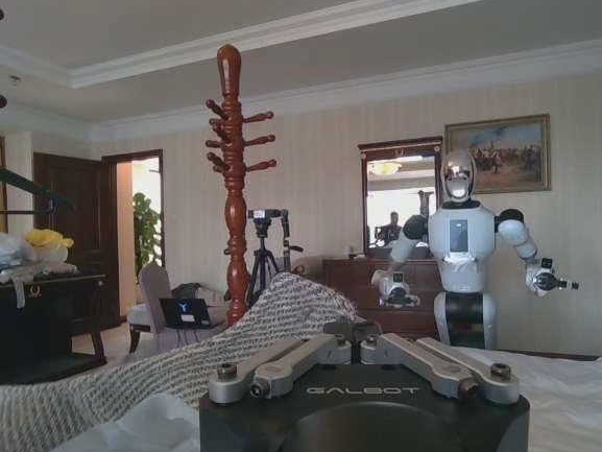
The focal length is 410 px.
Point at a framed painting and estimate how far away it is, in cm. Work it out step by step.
Position in the image: (508, 148)
Opposite edges: (496, 120), (501, 192)
Size in pixels = √((501 - 496)² + (192 - 120)²) = 72 px
Physical size ≈ 59.1 cm
Depth = focal length · physical size / size in pixels = 410 · 59.1 / 72 = 336.5 cm
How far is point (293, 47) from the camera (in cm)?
303.3
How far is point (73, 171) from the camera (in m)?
4.589
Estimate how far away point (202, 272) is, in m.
4.429
